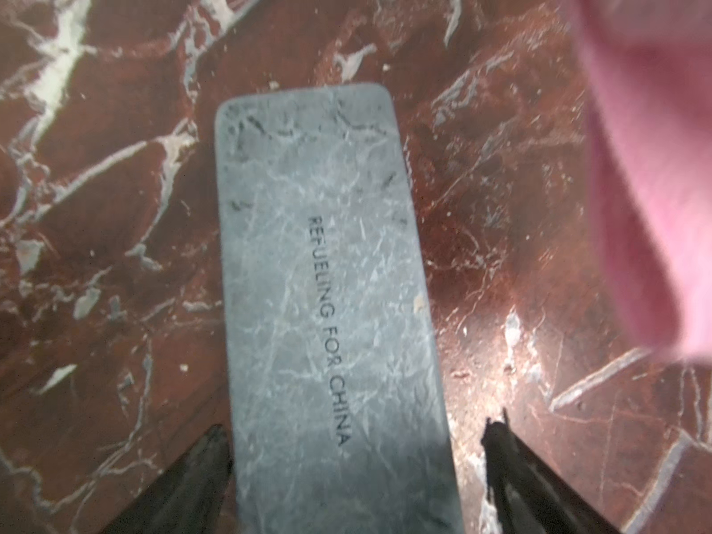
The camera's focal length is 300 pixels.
Let me know the depth of point (424,377).

92mm.

Point (152,277) — depth?

127mm.

Compute the depth of the grey eyeglass case near (326,296) in camera coordinates.

95mm.

What's the distance to point (541,22) from the camera position?

164mm.

how far away is point (3,158) from the camera in this shot

132mm.

Figure out whether point (236,320) or point (491,231) is nearer the camera.

Point (236,320).

Tell me how far it is between point (424,377) and the grey eyeglass case near (326,296).

38mm.

